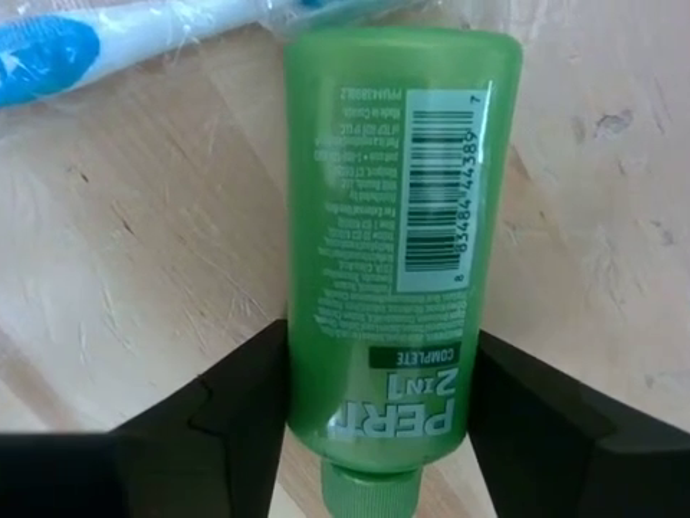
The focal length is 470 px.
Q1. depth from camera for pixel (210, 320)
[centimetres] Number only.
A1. 10.3

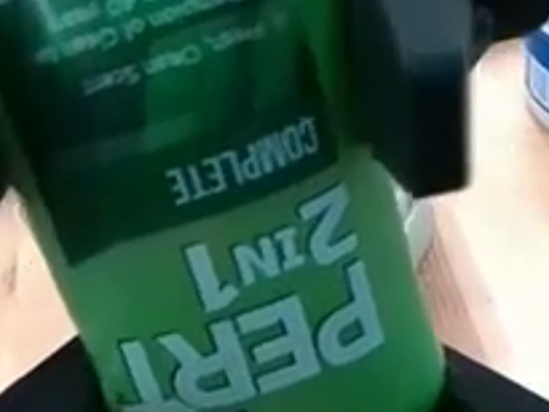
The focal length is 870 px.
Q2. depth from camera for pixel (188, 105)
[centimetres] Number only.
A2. 7.1

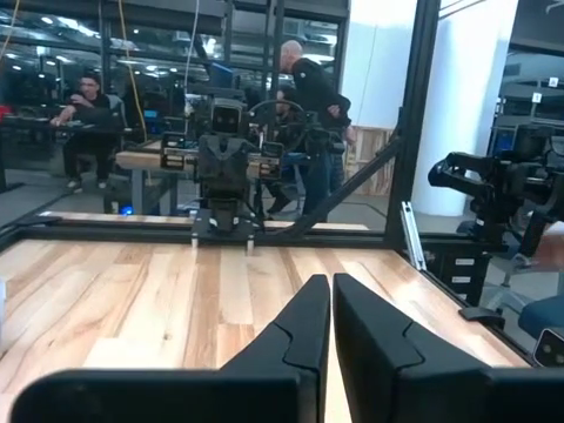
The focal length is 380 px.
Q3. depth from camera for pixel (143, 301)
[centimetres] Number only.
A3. 51.8

